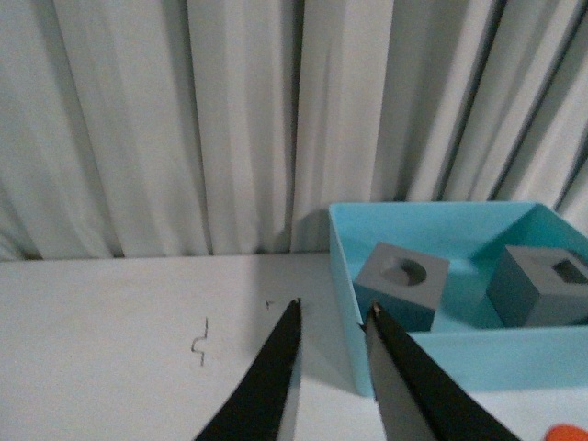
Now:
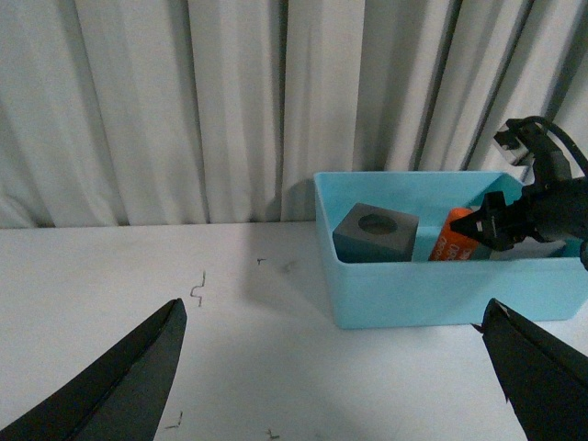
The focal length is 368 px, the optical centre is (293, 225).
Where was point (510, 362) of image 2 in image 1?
on the gripper
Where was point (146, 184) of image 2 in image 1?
[141, 214]
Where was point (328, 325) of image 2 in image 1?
[350, 390]
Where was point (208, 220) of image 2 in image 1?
[210, 252]
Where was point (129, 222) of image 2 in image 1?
[123, 254]
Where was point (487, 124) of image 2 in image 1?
[525, 144]
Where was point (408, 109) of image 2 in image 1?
[437, 132]
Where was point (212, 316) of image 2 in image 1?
[216, 377]
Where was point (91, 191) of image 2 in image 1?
[80, 222]
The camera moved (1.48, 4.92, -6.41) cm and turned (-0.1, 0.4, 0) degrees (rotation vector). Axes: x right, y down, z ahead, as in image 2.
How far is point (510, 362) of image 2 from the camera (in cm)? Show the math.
Match in image 1: it moves with the camera, so can't triangulate
Depth ≈ 8.8 cm
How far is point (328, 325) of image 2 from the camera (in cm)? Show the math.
Match in image 1: (350, 390)
Lens distortion: small
Corrected for the turn = (350, 390) rotated by (0.1, -0.4, 0) degrees = (347, 389)
Parallax in y = 389 - 325 = 64 px
Pixels from centre = 389 - 225 = 164 px
Depth = (focal length × move down - pixels from centre × move ahead) / parallax = (368 × 4.92 - 164 × (-6.41)) / 64 = (1810.56 - (-1051.24)) / 64 = 2861.8 / 64 = 44.7 cm
